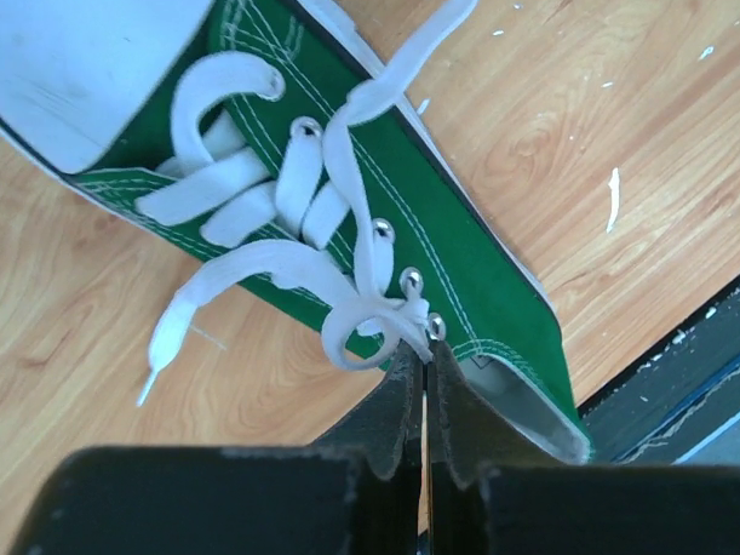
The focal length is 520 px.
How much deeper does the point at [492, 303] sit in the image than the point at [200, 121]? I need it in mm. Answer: 49
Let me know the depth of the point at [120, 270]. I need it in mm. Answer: 212
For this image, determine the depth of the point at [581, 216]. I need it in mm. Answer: 239
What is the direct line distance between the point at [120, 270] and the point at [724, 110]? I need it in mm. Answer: 267
